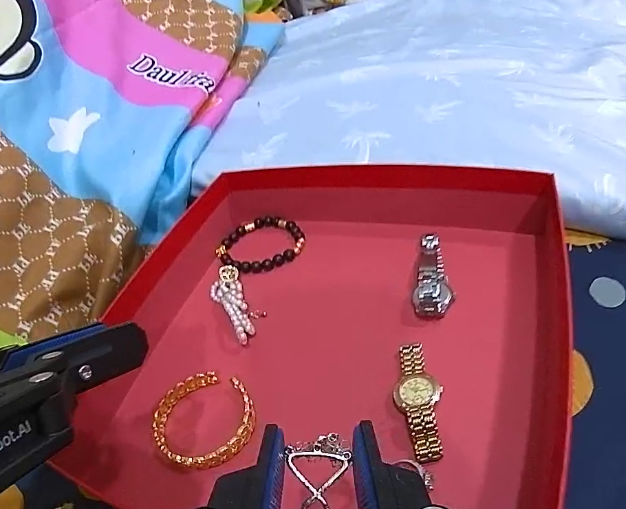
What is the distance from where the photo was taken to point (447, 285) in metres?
0.23

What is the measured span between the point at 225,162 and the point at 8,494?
1.029ft

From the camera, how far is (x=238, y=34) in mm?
539

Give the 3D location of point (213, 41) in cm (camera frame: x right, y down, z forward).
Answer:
(-12.8, -28.5, 50.2)

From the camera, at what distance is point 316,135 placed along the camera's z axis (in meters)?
0.36

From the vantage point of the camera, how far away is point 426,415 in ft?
0.58

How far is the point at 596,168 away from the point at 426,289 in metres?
0.16

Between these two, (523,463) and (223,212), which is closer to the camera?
(523,463)

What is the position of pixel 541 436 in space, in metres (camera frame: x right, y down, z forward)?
(0.100, 0.075, 0.154)

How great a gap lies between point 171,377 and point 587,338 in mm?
245

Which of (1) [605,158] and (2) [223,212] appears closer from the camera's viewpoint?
(1) [605,158]

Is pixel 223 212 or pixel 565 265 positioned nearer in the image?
pixel 565 265

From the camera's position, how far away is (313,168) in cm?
29.7

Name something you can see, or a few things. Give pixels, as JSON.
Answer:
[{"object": "silver pendant chain", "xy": [318, 477]}, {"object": "bangle", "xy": [204, 422]}]

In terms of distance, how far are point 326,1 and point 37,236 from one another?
93.9cm

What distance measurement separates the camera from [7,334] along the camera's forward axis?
0.26 metres

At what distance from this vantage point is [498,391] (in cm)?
18.6

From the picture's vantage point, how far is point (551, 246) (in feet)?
0.70
